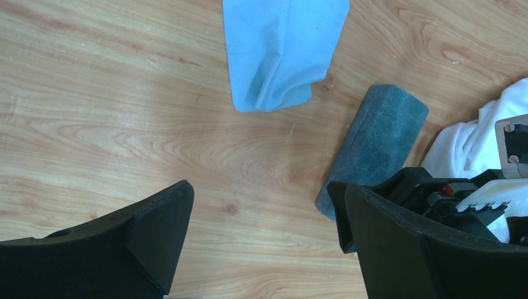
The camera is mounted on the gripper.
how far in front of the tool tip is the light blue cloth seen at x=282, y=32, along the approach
Approx. 172 mm.
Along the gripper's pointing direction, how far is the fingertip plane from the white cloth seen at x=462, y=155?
Approx. 129 mm.
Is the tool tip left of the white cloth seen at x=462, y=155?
Yes.
